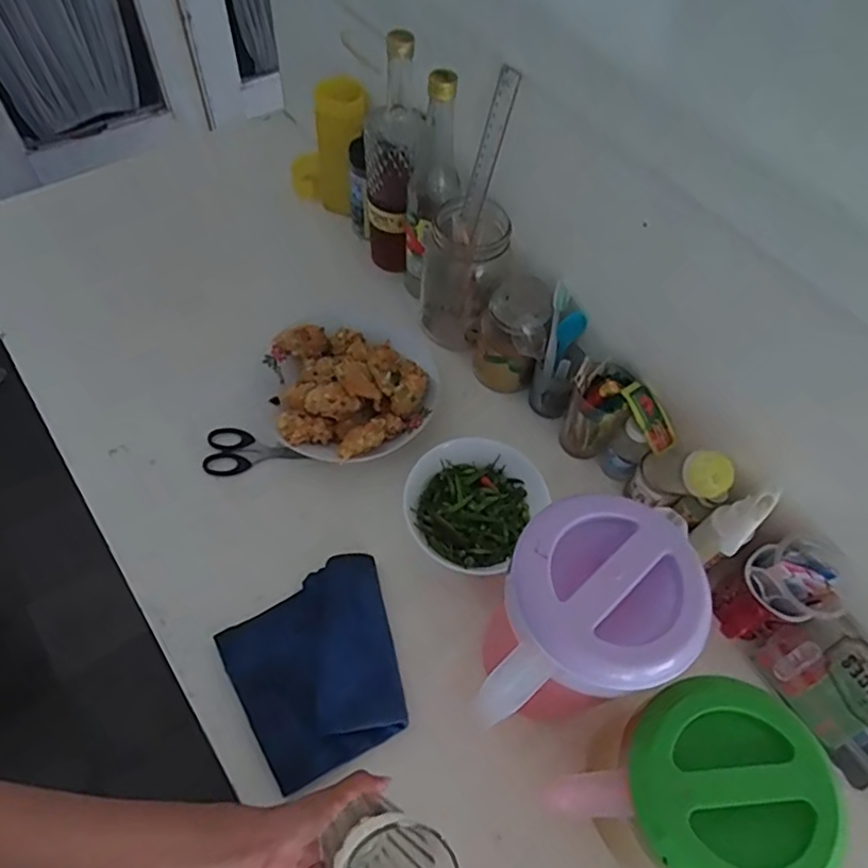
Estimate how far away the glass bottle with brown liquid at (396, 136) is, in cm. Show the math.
Opposite edges: (405, 29), (376, 265)
True size ~ 27.5 cm
Apparent size = sqrt((405 - 376)**2 + (265 - 29)**2) = 238 px
Focal length ~ 620 px
Depth = focal length * true size / apparent size = 620 * 27.5 / 238 = 71.6 cm
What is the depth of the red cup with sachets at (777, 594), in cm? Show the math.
Opposite edges: (713, 604), (838, 570)
True size ~ 11.7 cm
Apparent size = sqrt((838 - 713)**2 + (604 - 570)**2) = 130 px
Depth = focal length * true size / apparent size = 620 * 11.7 / 130 = 55.8 cm
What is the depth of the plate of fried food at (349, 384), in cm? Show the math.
Opposite edges: (272, 397), (435, 396)
True size ~ 17.9 cm
Apparent size = sqrt((435 - 272)**2 + (397 - 396)**2) = 163 px
Depth = focal length * true size / apparent size = 620 * 17.9 / 163 = 68.1 cm
